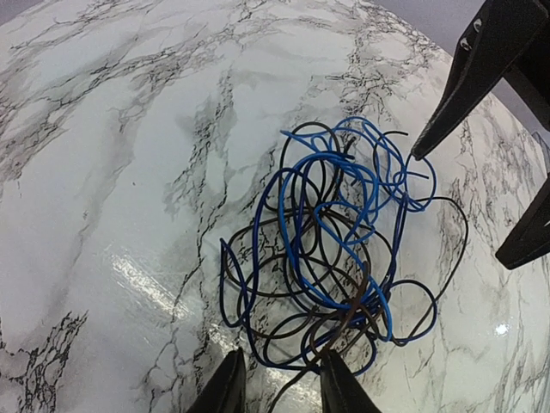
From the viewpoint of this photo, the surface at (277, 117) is 20 cm away.
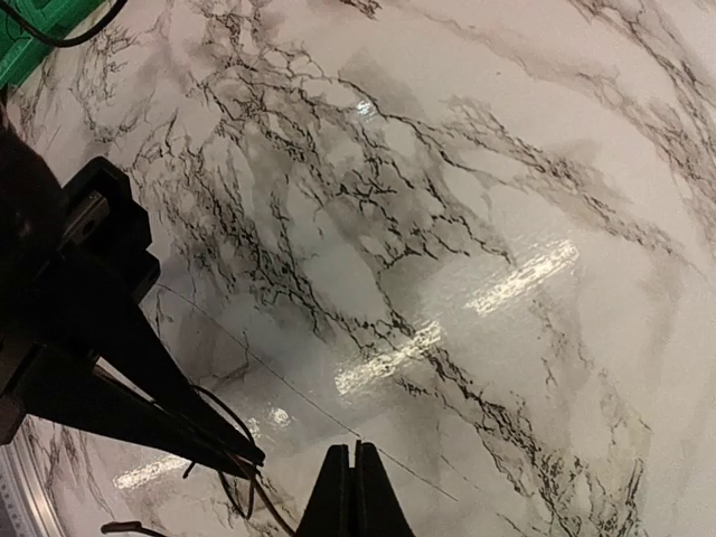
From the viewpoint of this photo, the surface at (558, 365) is 13 cm away.
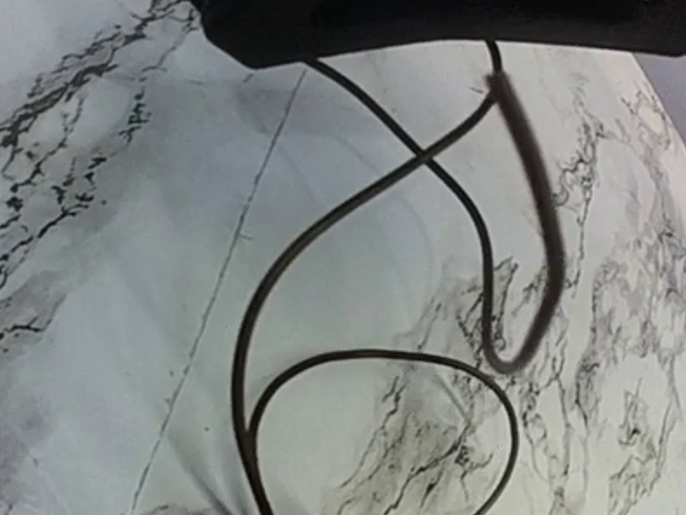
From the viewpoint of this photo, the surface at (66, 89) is 10 cm away.
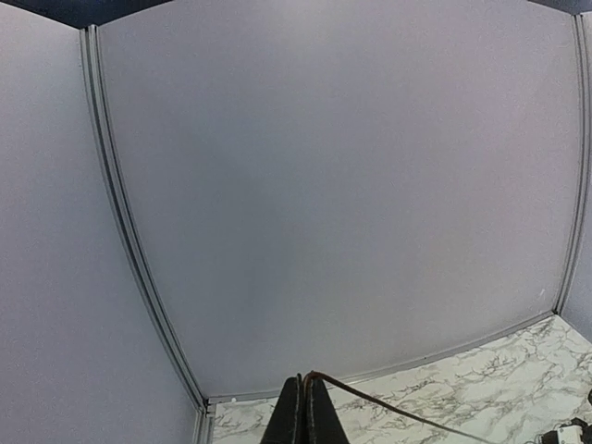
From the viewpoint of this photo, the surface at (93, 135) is 48 cm away.
